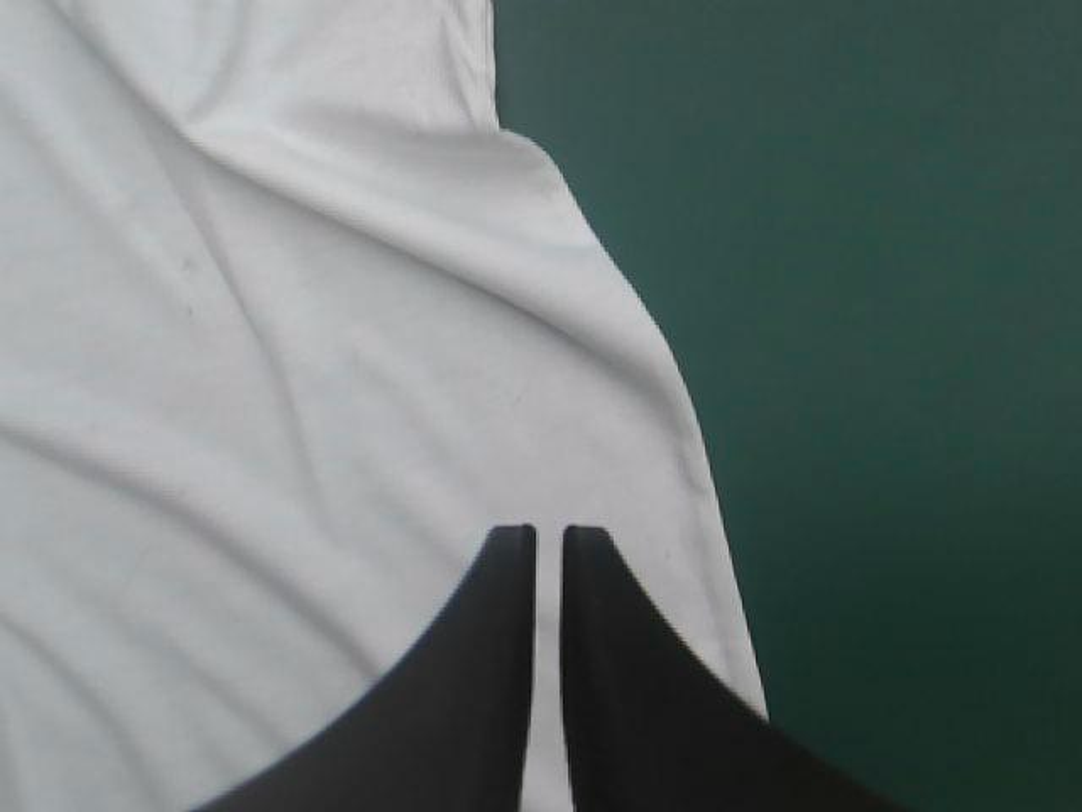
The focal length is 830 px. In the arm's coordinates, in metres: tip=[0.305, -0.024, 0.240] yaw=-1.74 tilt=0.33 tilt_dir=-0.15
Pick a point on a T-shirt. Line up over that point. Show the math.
T-shirt: at (252, 373)
Spot straight below the gripper: (544, 448)
Offset right in the picture: about -0.097 m
Offset up in the picture: about 0.024 m
Picture right, in the arm's axes = (cos(yaw), sin(yaw)) = (cos(-1.74), sin(-1.74)) = (-0.168, -0.986)
Picture up, in the arm's axes = (-sin(yaw), cos(yaw)) = (0.986, -0.168)
Move = offset right * picture right + offset up * picture up = -0.097 * (-0.168, -0.986) + 0.024 * (0.986, -0.168) = (0.040, 0.092) m
Goal = tip + move = (0.305, -0.024) + (0.040, 0.092) = (0.345, 0.068) m
Length of the move = sqrt(0.040^2 + 0.092^2) = 0.100 m
Lined up before moving (within 0.02 m)? 0.100 >= 0.02, so no
